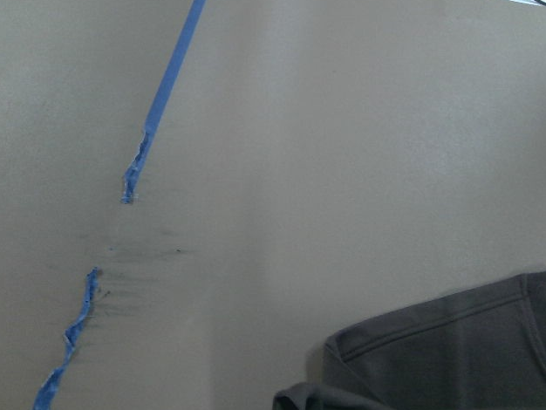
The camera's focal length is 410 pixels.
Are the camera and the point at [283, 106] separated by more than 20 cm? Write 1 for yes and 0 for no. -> 1
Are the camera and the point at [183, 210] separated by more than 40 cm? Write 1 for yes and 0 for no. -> 0
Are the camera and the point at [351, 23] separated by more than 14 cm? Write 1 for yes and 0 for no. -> 1
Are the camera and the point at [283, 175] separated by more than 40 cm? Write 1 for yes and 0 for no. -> 0
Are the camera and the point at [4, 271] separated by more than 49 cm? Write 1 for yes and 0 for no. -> 0
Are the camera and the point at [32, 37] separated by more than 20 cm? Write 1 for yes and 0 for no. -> 1
